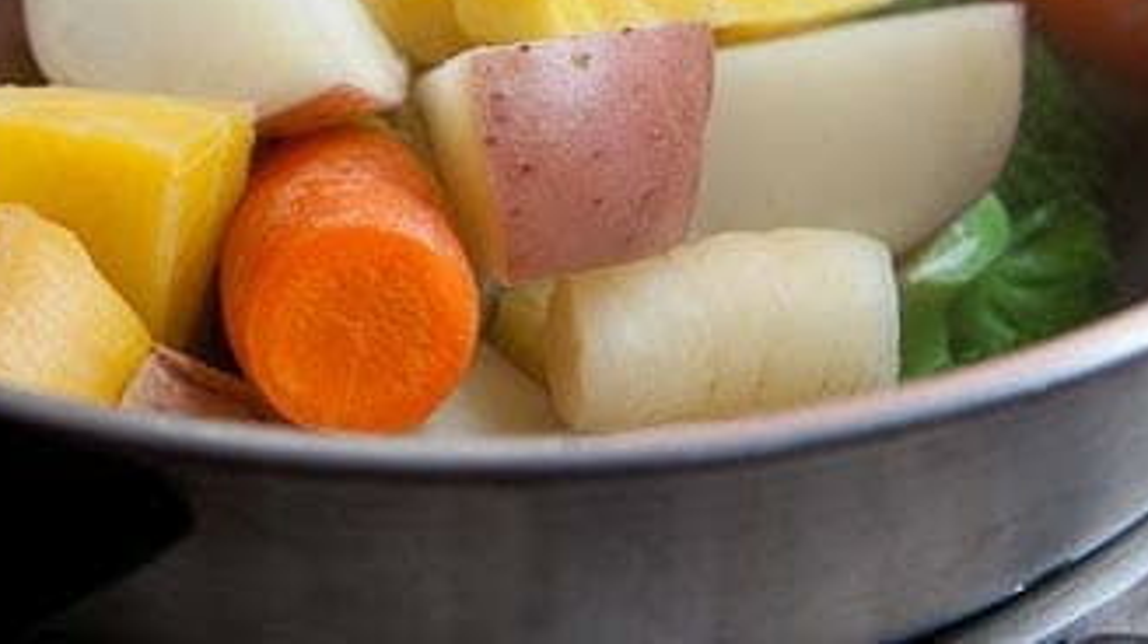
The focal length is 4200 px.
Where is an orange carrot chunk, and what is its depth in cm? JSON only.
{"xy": [348, 285], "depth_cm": 45.2}
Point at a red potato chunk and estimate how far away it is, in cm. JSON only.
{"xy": [572, 145], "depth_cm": 45.6}
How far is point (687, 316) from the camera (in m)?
0.449
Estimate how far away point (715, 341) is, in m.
0.448
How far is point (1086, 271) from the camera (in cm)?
52.4
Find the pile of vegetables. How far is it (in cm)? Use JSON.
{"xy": [400, 26], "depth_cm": 51.3}
